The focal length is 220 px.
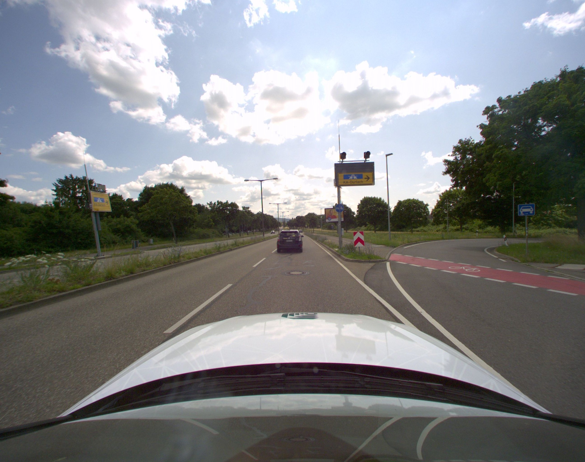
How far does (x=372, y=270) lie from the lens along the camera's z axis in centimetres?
810

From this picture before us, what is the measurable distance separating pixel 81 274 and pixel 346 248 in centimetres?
1060

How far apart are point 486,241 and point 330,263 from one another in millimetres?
28607

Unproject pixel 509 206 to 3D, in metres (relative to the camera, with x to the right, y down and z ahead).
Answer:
(35.68, -3.75, 36.67)

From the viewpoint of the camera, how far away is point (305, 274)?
7665 mm

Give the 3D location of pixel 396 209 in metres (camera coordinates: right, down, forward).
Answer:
(29.54, -5.95, 64.67)

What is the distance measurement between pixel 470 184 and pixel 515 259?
33.4ft

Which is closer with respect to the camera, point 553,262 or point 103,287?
point 103,287

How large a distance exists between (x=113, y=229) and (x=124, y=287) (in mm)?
36010

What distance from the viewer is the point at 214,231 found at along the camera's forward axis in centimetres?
6611

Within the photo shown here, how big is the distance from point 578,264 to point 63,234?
42.5m

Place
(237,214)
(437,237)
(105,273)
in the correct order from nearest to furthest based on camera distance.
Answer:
(105,273) < (437,237) < (237,214)

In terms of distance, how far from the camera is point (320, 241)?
25548 millimetres

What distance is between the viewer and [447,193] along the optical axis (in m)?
56.8

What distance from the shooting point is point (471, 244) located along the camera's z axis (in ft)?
75.2

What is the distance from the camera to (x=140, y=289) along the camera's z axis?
5975 mm

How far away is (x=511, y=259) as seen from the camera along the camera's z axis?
39.2 feet

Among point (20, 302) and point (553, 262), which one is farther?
point (553, 262)

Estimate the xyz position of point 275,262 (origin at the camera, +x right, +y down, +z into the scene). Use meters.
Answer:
(-0.98, 1.55, 10.32)

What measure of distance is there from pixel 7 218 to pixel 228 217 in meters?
84.3

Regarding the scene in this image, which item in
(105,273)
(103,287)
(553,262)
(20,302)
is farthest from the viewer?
(553,262)

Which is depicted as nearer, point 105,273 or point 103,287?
point 103,287

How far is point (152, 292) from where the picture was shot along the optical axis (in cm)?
555
